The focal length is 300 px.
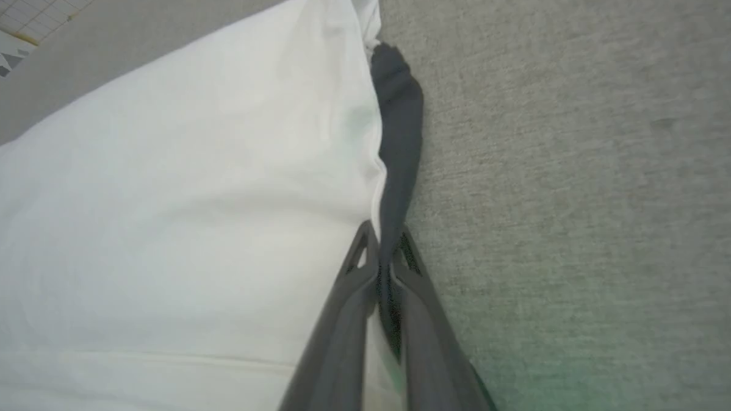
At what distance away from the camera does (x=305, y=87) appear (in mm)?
138

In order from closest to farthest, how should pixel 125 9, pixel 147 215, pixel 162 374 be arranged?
1. pixel 162 374
2. pixel 147 215
3. pixel 125 9

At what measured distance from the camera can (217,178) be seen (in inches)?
5.89

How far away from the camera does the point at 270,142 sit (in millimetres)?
142

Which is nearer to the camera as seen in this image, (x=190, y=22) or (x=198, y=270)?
(x=198, y=270)

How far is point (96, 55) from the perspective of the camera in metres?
0.23

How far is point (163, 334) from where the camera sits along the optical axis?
15.1 cm

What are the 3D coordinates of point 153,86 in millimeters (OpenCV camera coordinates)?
(-122, -68, 171)

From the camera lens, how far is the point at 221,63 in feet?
0.51

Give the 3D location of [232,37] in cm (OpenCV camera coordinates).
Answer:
(-7.0, -8.8, 15.5)

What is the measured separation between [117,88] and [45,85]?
0.16 m

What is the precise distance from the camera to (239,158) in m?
0.15

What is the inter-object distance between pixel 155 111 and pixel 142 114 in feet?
0.04

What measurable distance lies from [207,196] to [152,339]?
79 millimetres

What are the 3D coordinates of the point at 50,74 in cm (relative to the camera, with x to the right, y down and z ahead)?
(-28.5, -11.9, 26.0)

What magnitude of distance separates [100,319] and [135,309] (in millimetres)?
28

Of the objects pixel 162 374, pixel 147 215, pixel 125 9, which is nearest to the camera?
pixel 162 374

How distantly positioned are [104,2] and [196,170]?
0.24 m

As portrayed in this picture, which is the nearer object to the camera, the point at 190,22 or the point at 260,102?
the point at 260,102

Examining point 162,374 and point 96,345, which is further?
point 96,345

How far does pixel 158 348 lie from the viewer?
151 mm

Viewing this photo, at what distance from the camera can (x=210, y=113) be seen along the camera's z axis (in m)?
0.16

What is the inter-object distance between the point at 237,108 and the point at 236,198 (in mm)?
48
